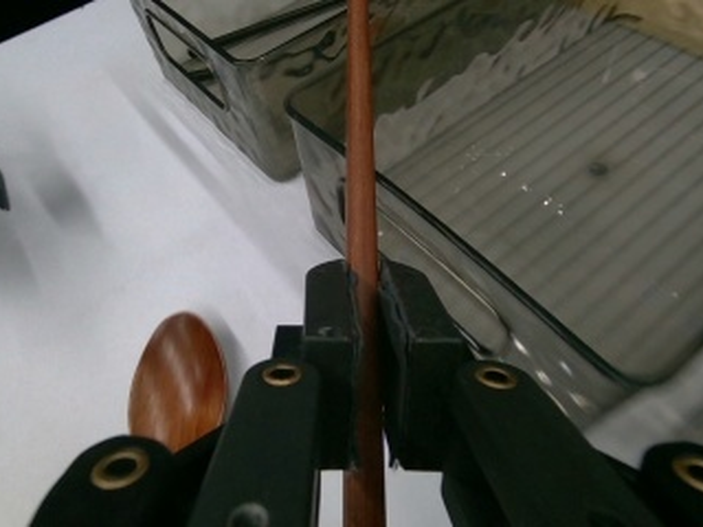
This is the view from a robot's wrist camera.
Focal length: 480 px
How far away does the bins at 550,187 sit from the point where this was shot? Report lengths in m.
about 0.248 m
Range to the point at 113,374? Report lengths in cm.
about 20.9 cm
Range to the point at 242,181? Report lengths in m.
about 0.269 m
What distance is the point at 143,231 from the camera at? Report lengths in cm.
about 25.5 cm
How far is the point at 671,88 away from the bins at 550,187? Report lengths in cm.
about 10.5 cm
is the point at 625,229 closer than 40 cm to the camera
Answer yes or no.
yes
